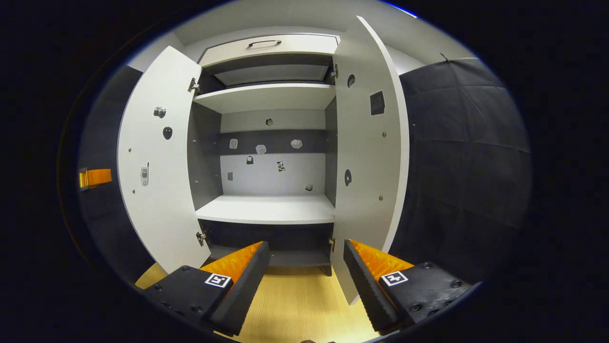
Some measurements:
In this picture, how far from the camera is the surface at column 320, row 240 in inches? 24.6 inches
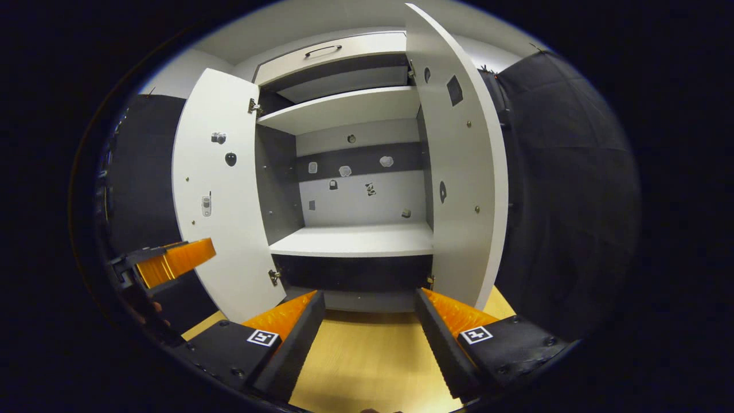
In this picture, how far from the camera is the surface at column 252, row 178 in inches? 17.6 inches
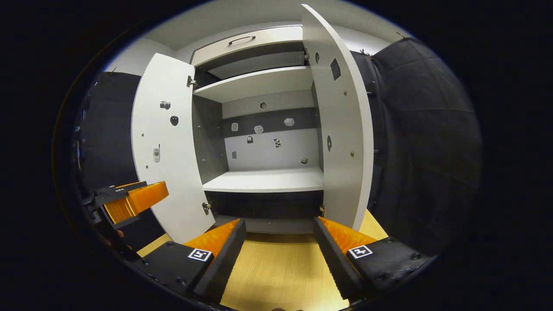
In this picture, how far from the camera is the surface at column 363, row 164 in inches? 5.6 inches
